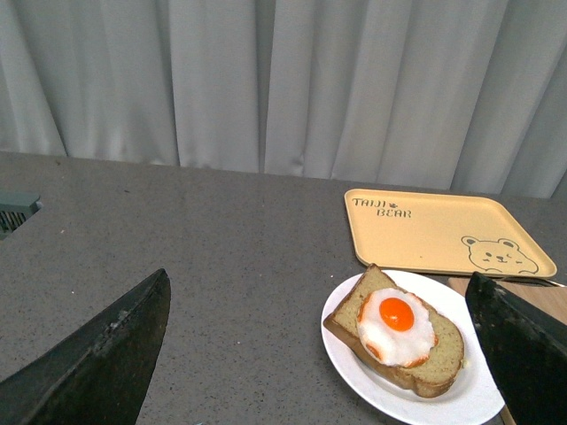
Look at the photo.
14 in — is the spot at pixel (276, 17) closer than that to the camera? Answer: no
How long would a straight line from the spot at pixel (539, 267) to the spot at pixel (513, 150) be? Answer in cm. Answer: About 26.2 cm, straight-line.
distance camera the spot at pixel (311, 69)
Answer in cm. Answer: 64.3 cm, roughly.
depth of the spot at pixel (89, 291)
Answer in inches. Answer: Maybe 18.0 in.
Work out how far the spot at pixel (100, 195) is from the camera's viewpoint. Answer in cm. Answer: Estimated at 65.9 cm.
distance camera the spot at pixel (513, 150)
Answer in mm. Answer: It's roughly 698 mm from the lens.
